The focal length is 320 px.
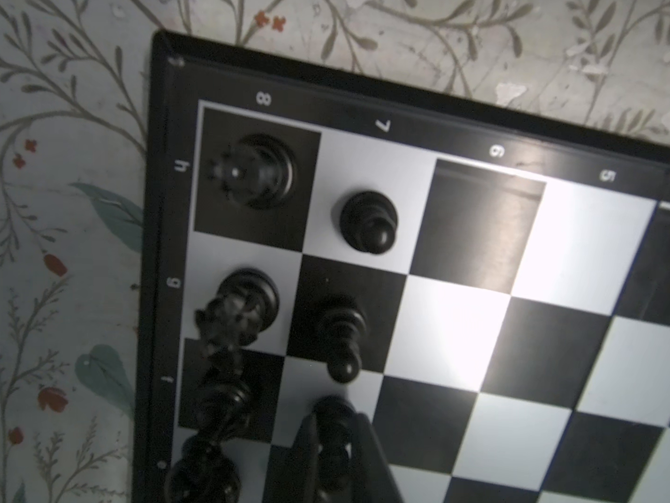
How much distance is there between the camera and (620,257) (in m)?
0.092

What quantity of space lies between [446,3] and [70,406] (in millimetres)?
187

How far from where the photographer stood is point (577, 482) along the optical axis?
11.0 centimetres

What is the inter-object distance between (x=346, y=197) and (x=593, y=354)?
9.1 cm

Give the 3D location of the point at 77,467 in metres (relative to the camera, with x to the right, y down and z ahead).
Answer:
(-0.107, 0.084, 0.130)

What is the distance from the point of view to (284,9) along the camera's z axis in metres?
0.092

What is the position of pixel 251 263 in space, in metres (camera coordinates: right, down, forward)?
(-0.024, 0.003, 0.093)

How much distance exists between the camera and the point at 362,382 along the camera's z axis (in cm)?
10.2

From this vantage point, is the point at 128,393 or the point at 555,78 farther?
the point at 128,393

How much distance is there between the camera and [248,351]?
0.099m

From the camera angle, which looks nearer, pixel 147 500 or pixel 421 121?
pixel 421 121

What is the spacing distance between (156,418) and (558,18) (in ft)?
0.560

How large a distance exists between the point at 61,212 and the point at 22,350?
0.179 ft

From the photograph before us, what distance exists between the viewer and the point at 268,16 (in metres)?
0.093

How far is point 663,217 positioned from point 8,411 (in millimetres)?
235

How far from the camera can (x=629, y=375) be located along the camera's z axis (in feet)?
0.331

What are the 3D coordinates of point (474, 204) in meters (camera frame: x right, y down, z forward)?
(0.039, -0.012, 0.089)

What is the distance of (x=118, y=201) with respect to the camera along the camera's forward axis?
10.5 centimetres

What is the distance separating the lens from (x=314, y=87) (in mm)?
82

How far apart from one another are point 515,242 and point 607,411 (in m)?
0.065

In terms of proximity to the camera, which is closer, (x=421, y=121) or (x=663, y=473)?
(x=421, y=121)
